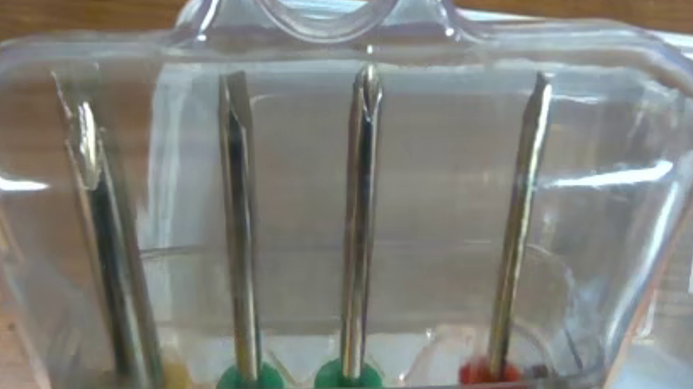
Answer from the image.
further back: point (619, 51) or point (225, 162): point (619, 51)
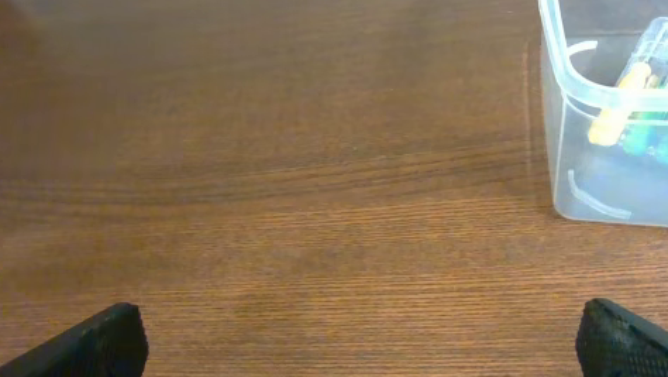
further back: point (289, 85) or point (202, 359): point (289, 85)
